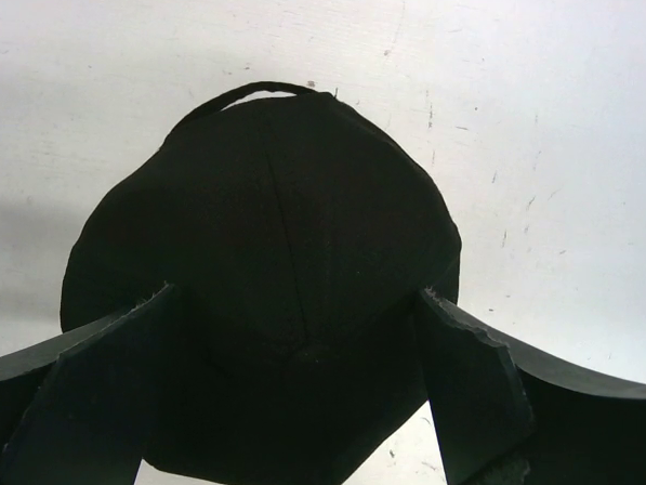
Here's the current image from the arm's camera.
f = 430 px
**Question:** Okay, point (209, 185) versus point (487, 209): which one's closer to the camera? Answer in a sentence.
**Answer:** In the comparison between point (209, 185) and point (487, 209), the closer to the camera is point (209, 185).

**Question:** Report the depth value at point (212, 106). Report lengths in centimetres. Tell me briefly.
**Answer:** The depth of point (212, 106) is 35.8 cm.

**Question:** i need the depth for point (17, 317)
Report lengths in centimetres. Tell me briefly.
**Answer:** The depth of point (17, 317) is 34.0 cm.

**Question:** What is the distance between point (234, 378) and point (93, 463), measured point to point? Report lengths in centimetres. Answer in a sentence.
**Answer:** The vector from point (234, 378) to point (93, 463) has a length of 5.3 cm.

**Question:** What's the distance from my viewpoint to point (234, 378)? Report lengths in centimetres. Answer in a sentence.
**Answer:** The distance from the camera to point (234, 378) comes out to 13.9 cm.

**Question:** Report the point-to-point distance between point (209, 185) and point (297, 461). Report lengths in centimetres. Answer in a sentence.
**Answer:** Measured point to point, point (209, 185) and point (297, 461) are 10.1 cm apart.

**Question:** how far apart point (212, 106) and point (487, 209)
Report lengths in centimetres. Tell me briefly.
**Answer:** Point (212, 106) and point (487, 209) are 26.6 cm apart.

